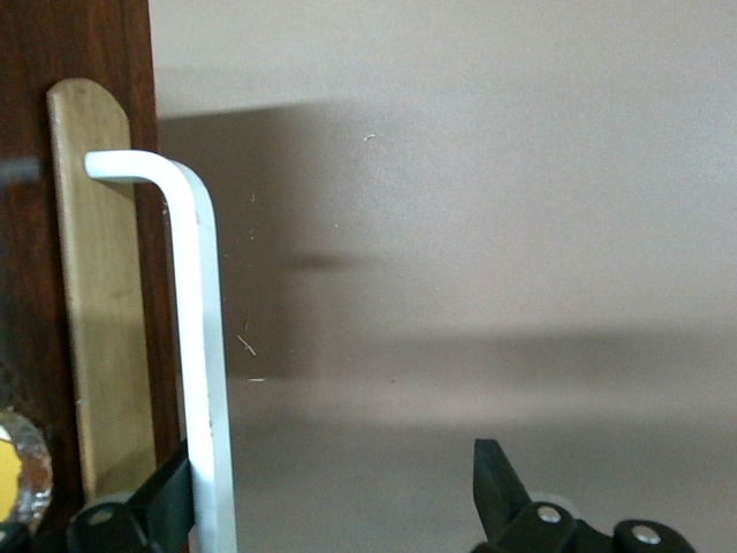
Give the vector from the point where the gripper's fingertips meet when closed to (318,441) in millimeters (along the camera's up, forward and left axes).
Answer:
(-41, 123, 24)

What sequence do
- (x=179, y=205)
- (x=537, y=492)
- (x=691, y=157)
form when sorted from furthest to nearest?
1. (x=537, y=492)
2. (x=691, y=157)
3. (x=179, y=205)

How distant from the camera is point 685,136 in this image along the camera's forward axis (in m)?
0.239

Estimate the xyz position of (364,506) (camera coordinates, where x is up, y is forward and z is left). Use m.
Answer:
(-0.145, 0.287, 0.005)

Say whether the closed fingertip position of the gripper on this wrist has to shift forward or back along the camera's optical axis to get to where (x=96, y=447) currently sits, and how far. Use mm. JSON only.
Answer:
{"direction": "back", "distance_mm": 34}

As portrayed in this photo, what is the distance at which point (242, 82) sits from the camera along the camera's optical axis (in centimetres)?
27.2

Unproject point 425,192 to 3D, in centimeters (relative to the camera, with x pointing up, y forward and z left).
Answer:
(5.2, 26.2, -3.1)

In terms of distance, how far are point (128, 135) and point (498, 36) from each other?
0.203 meters

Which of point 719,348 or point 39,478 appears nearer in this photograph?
point 39,478

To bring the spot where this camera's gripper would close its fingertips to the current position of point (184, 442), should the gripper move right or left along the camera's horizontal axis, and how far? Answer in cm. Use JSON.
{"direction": "left", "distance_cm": 4.9}

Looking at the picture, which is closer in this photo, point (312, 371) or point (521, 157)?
point (521, 157)

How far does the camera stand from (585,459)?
26.3 cm

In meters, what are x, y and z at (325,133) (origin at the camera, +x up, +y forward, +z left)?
(0.089, 0.267, 0.028)

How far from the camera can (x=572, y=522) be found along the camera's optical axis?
100 mm

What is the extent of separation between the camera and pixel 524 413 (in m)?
0.266

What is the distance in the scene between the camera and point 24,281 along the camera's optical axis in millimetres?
120

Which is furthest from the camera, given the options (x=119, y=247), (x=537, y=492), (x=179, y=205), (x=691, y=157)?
(x=537, y=492)

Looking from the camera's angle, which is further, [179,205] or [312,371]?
[312,371]

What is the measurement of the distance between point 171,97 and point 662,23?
0.937 feet

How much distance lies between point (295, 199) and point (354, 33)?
103 mm

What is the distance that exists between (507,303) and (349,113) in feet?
0.478

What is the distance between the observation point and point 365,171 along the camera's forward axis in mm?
266

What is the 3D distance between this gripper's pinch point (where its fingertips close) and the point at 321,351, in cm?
12.0

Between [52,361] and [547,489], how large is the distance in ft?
0.866

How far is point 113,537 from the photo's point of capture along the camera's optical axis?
99 mm

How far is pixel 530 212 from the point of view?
0.254 m

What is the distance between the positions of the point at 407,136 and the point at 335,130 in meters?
0.043
